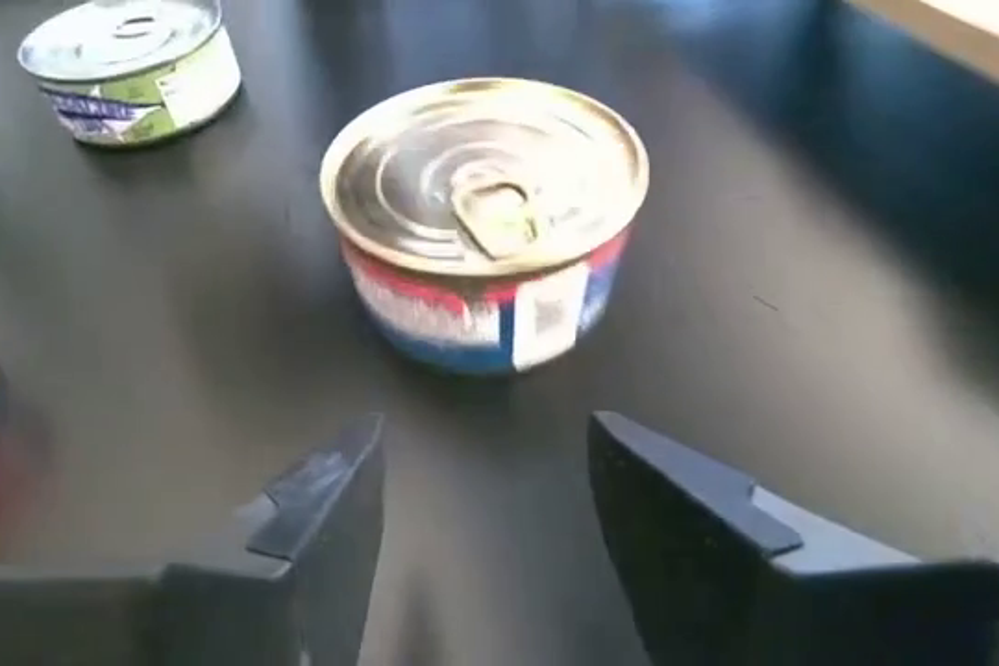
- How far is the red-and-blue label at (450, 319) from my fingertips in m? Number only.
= 0.047
